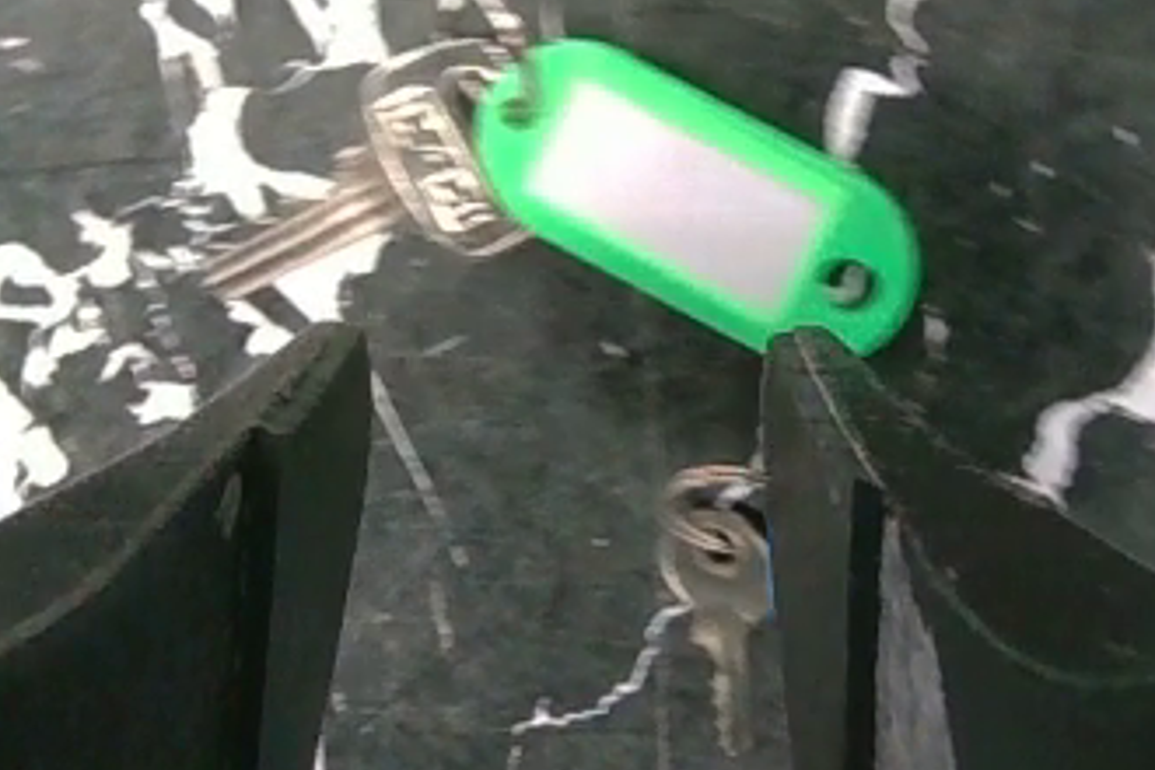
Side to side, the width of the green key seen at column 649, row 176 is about 2.2cm.
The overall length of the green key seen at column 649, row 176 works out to 5.0cm.
